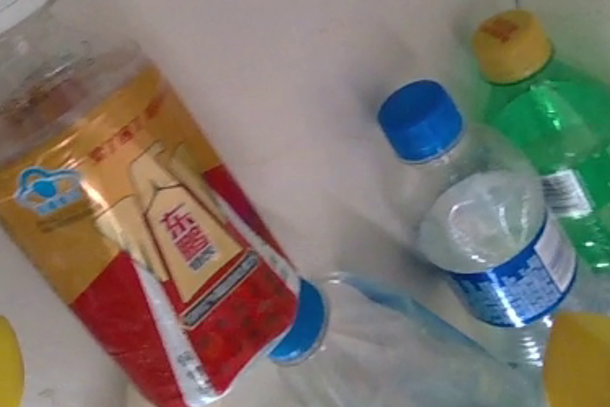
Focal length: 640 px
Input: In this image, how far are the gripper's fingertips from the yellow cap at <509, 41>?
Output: Looks like 8.2 inches.
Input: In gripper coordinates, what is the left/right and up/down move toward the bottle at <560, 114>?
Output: It's 4.9 inches to the right and 2.0 inches down.
